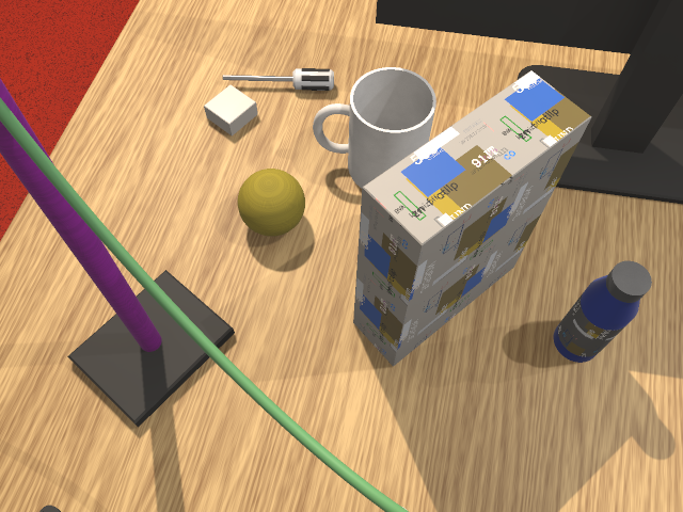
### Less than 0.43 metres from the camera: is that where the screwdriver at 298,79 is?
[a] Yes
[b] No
b

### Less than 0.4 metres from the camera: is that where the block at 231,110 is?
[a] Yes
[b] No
b

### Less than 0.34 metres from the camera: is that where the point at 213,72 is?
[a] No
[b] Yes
a

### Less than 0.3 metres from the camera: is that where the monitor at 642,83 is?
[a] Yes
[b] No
b

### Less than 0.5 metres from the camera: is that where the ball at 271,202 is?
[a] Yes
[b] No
b

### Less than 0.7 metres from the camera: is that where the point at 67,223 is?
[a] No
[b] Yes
b

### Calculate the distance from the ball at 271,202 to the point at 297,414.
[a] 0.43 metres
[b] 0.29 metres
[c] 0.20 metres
c

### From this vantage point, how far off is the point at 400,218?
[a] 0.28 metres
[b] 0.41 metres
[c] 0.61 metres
b

